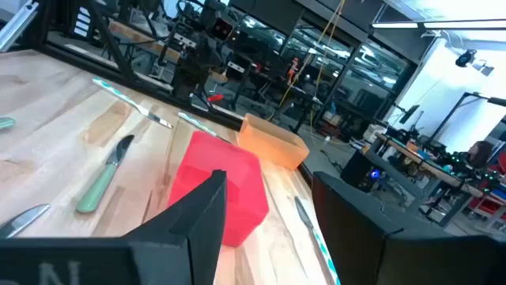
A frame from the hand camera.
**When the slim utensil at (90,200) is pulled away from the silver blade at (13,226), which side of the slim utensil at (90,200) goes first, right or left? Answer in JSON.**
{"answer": "right"}

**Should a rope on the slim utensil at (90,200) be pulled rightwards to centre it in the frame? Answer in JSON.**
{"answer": "yes"}

